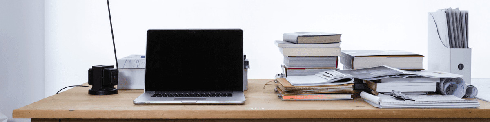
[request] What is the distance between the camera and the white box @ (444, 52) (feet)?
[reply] 5.6
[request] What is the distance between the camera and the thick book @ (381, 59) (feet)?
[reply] 5.3
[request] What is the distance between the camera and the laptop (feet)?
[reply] 5.1
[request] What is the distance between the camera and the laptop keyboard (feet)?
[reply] 4.8
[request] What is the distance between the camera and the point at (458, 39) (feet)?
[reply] 5.5
